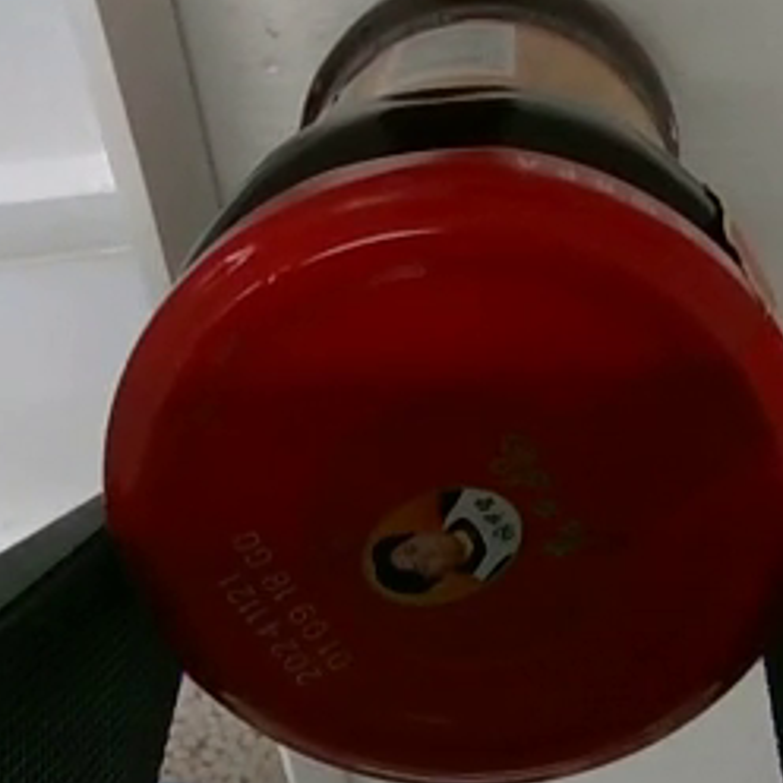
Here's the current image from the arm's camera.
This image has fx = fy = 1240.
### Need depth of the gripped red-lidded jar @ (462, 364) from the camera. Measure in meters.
It's 0.104 meters away.

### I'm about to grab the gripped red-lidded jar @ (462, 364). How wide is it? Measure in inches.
Roughly 2.5 inches.

